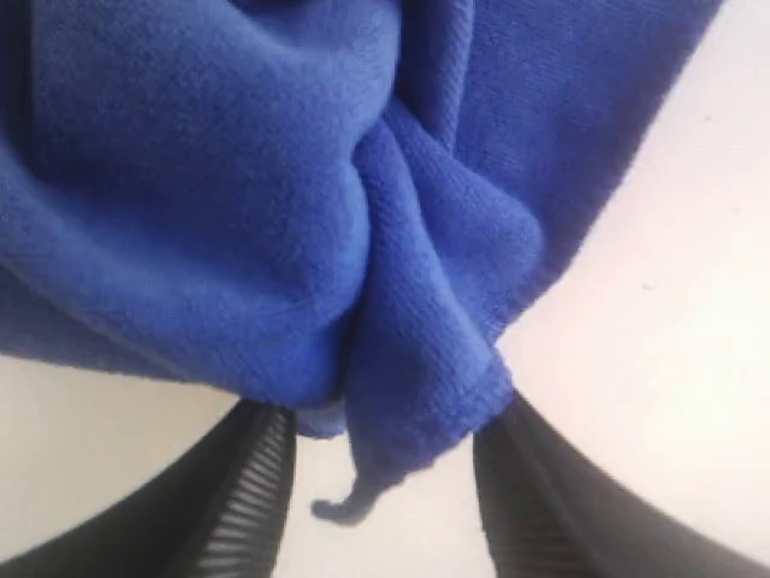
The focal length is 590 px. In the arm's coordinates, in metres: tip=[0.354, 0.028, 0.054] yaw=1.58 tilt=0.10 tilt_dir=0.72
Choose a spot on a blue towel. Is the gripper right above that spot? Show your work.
Blue towel: at (290, 204)
Going straight down, the gripper lands at: (369, 314)
Offset right in the image ≈ -0.017 m
Offset up in the image ≈ 0.049 m
Image right, in the arm's axes = (cos(yaw), sin(yaw)) = (cos(1.58), sin(1.58)) = (-0.009, 1.000)
Image up, in the arm's axes = (-sin(yaw), cos(yaw)) = (-1.000, -0.009)
Move = offset right × image right + offset up × image up = -0.017 × (-0.009, 1.000) + 0.049 × (-1.000, -0.009) = (-0.049, -0.017) m
Target = tip + move = (0.354, 0.028) + (-0.049, -0.017) = (0.305, 0.011) m
Distance to move = √((-0.049)² + (-0.017)²) = 0.052 m
Lined up (within 0.02 m)? 0.052 ≥ 0.02, so no
